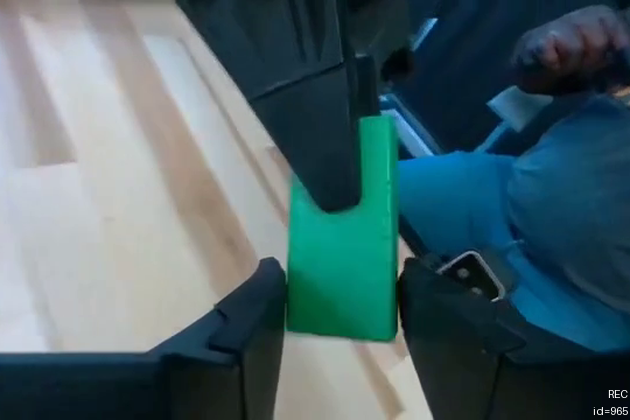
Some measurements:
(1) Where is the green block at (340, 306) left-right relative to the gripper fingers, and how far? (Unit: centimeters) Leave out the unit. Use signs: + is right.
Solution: -0.1
